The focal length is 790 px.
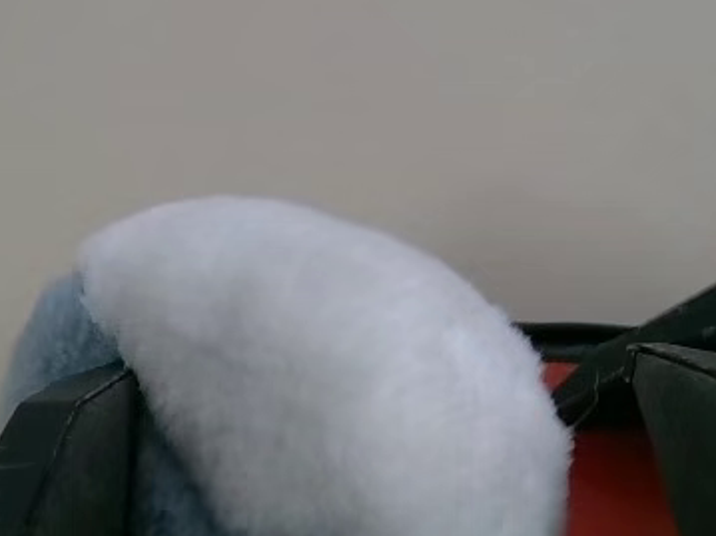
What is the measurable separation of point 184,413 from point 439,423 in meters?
0.03

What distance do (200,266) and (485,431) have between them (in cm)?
3.6

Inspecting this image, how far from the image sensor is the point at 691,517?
87mm

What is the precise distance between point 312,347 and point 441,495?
20mm

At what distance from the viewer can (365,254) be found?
0.09 m

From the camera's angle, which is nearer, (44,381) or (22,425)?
(22,425)

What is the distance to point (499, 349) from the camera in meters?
0.09

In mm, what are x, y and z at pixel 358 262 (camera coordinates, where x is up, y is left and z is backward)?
(1, 0, -86)

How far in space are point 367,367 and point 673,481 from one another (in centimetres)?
4.0

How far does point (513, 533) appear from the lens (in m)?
0.08

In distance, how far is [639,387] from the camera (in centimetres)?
10.3

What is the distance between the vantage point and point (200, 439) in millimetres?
84

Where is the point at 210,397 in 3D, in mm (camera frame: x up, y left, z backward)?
(-14, 16, -84)

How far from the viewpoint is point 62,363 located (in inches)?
3.79

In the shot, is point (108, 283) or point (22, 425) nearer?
point (22, 425)

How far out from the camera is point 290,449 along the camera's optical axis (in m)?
0.08

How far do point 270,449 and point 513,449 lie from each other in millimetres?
26

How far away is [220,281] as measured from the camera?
0.09m

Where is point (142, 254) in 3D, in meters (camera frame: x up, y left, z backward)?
(0.002, 0.026, -0.094)
